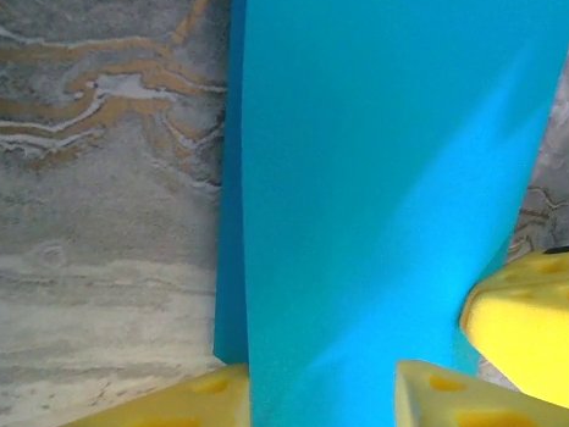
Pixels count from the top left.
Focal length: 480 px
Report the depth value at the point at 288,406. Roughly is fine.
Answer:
4 inches
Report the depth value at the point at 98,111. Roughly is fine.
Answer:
3 inches
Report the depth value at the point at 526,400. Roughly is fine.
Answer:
3 inches
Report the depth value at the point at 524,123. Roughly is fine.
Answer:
5 inches
